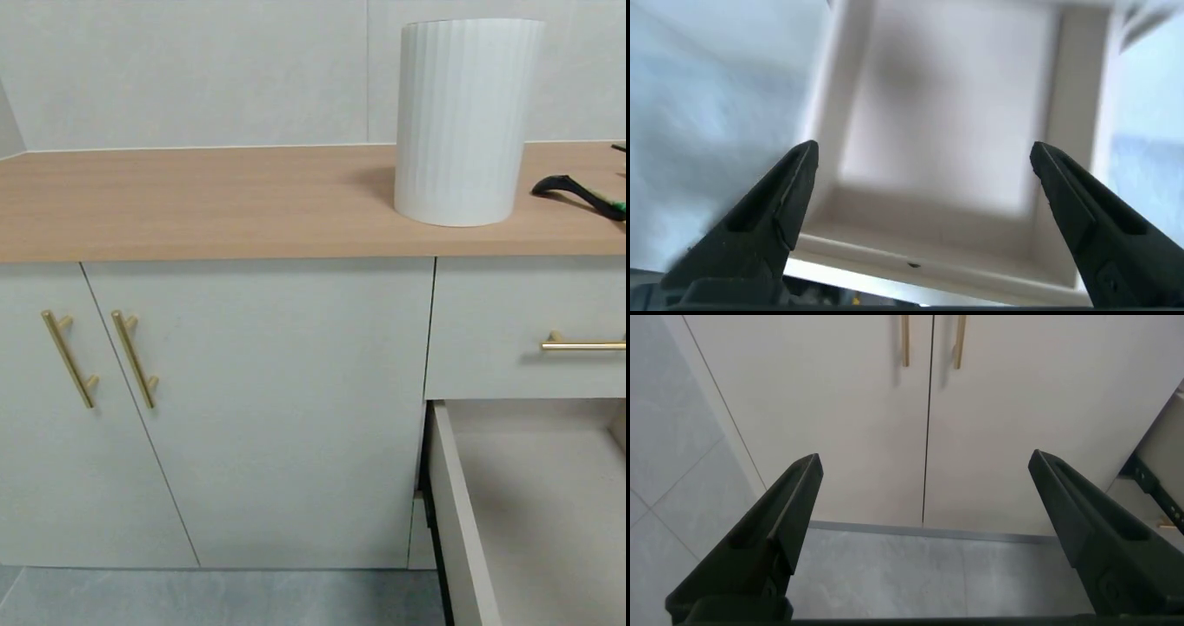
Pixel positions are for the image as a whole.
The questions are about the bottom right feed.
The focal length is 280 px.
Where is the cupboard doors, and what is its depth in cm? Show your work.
Position in the image: (1021, 418)
Endpoints: (930, 425), (1149, 425)
Apparent size = 1149 - 930 = 219 px
Actual size: about 37.8 cm
Depth = focal length * actual size / apparent size = 280 * 37.8 / 219 = 48.3 cm
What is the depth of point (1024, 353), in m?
0.415
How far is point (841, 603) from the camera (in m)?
0.698
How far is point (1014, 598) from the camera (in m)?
0.694
